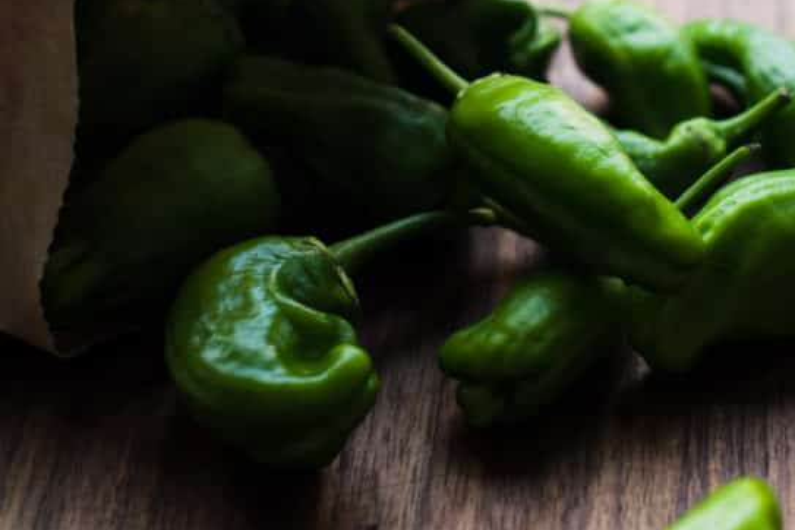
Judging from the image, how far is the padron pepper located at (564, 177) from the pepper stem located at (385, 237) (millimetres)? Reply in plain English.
The distance separating the padron pepper located at (564, 177) and the pepper stem located at (385, 237) is roughly 41mm.
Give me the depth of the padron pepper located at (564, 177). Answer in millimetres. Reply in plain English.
The depth of the padron pepper located at (564, 177) is 520mm.
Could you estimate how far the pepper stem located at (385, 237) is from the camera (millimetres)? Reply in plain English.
The distance between the lens and the pepper stem located at (385, 237) is 538mm.
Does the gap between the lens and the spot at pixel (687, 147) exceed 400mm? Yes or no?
Yes.
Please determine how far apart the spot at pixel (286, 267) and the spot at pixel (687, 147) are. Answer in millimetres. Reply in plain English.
The 3D distance between the spot at pixel (286, 267) and the spot at pixel (687, 147) comes to 85mm.
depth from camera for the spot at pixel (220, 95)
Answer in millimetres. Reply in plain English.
The distance between the lens and the spot at pixel (220, 95) is 563mm.
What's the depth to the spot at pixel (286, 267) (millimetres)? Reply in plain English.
From where the picture was taken, the spot at pixel (286, 267) is about 516mm away.
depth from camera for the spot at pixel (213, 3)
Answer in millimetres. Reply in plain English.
From the viewpoint of this photo, the spot at pixel (213, 3) is 563mm away.
